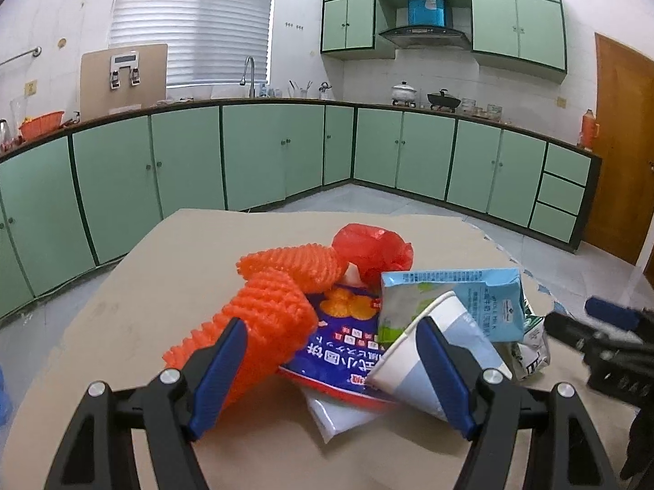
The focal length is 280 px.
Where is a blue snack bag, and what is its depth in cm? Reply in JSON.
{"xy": [345, 353], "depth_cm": 18.2}
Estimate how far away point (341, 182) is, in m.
2.55
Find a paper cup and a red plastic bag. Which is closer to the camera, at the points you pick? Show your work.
Paper cup: pixel (402, 366), depth ≈ 14.4 cm
Red plastic bag: pixel (372, 249), depth ≈ 23.1 cm
Depths: 14.4 < 23.1
Closer to the camera: paper cup
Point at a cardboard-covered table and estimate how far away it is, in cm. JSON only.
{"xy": [186, 281], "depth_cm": 28.9}
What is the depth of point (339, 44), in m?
2.22
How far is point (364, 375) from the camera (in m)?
0.17
